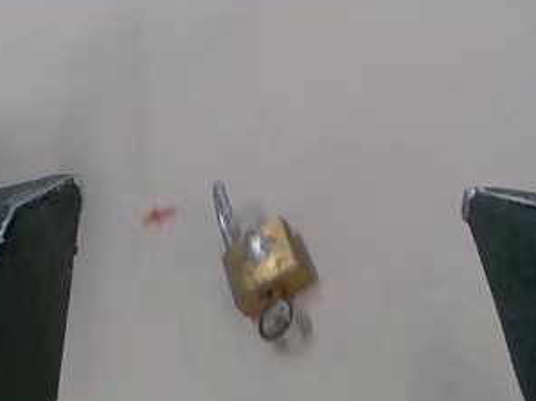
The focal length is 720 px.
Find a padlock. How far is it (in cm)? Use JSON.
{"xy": [263, 254], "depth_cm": 20.7}
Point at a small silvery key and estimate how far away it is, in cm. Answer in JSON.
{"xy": [276, 319], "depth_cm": 19.8}
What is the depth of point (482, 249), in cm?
9.9
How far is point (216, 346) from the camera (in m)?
0.203
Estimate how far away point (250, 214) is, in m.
0.233
